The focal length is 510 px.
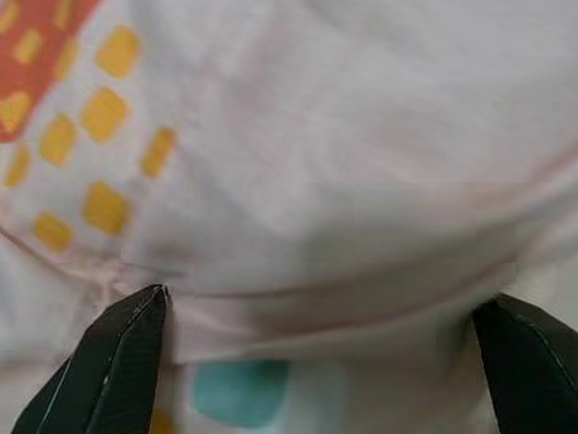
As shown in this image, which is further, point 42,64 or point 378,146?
point 42,64

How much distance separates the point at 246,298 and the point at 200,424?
3.0 centimetres

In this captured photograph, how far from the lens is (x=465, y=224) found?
85 mm

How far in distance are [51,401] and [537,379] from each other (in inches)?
3.02

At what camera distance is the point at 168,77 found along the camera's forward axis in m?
0.10

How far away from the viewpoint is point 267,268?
9.0 centimetres

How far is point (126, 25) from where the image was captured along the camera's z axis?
4.11 inches

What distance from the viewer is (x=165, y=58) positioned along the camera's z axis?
0.323 feet

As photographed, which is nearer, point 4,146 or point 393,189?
point 393,189

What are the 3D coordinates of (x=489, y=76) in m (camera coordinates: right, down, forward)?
(0.033, -0.023, 0.085)

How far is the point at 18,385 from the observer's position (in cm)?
11.0

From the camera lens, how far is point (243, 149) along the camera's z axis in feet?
0.30

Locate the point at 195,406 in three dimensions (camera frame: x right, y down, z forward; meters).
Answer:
(-0.019, 0.039, 0.102)

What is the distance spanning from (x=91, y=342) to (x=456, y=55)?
0.08 meters

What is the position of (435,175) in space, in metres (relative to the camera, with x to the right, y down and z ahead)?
(0.024, -0.007, 0.085)

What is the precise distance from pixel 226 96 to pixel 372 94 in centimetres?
2.6

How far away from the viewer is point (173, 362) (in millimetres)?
102

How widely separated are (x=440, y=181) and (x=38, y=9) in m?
0.10

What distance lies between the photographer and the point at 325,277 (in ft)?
0.29

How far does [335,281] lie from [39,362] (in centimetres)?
6.9
